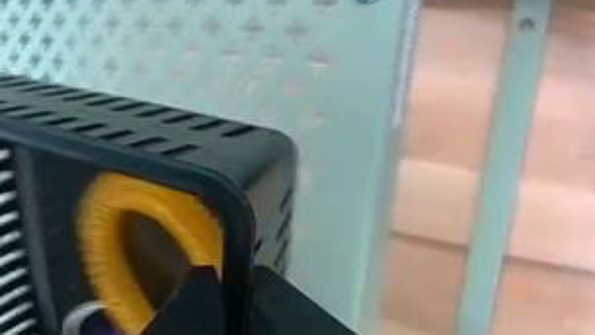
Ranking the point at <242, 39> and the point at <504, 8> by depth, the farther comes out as the point at <504, 8>.
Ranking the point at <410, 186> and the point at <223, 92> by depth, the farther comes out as the point at <410, 186>.
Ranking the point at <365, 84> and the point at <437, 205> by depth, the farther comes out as the point at <437, 205>.
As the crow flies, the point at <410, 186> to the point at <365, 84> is 17.0 cm.
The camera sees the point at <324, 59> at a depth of 18.5 cm.
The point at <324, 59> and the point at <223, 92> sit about 3.8 cm from each other.
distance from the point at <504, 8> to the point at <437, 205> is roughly 9.7 cm
